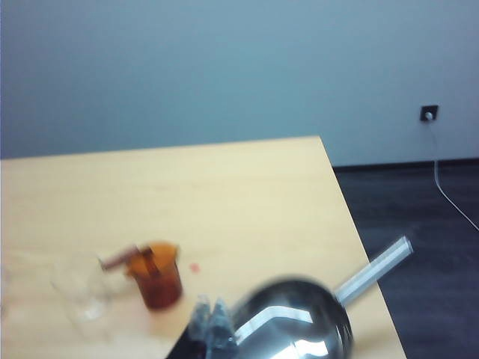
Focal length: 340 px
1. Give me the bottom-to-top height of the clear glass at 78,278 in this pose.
It's 1.0 inches tall.
